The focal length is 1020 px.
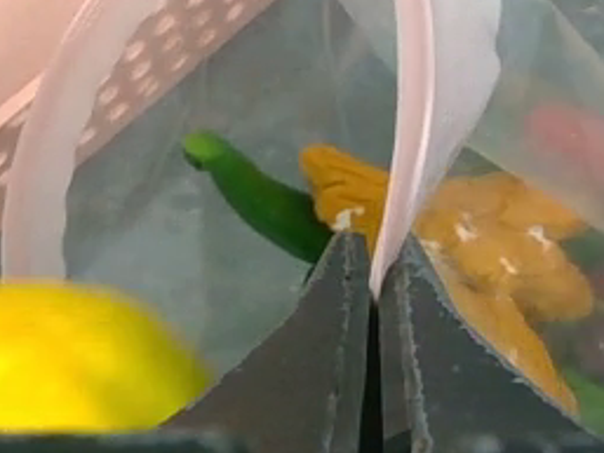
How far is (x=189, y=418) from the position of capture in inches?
3.33

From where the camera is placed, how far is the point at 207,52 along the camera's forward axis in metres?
0.403

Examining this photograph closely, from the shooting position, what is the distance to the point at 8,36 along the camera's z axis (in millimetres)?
416

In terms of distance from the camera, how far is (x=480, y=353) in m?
0.098

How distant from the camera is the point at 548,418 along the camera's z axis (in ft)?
0.269

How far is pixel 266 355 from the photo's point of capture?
0.326ft

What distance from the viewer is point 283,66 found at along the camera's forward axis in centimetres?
40.8
